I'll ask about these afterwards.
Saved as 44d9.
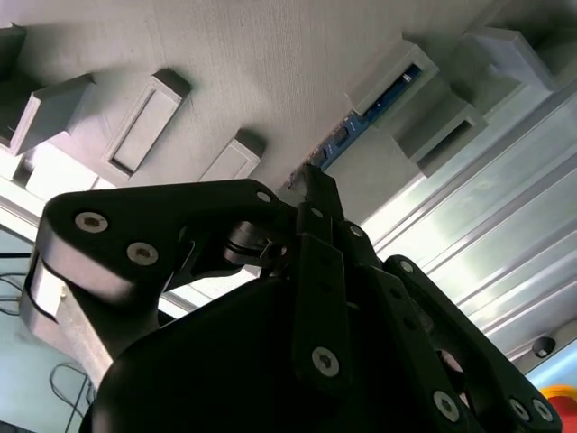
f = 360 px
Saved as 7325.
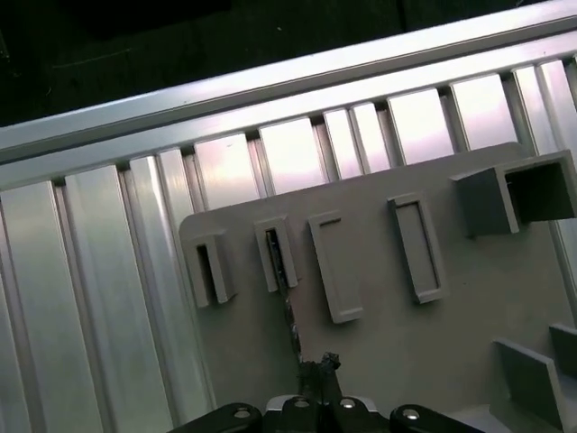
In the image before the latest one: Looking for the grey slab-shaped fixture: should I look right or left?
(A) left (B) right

A

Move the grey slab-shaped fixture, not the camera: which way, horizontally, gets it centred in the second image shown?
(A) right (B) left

B

